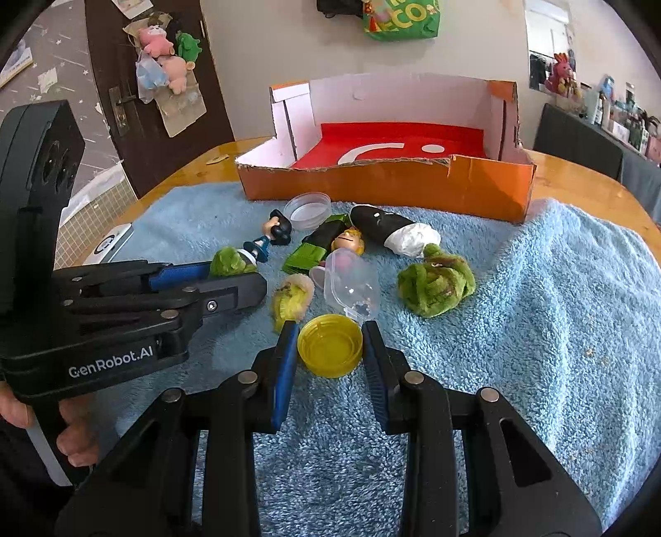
Tell me the distance from the camera to the yellow bottle cap.
Answer: 4.4 inches
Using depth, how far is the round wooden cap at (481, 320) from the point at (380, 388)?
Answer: not in the image
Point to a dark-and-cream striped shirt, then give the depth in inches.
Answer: dark-and-cream striped shirt not found
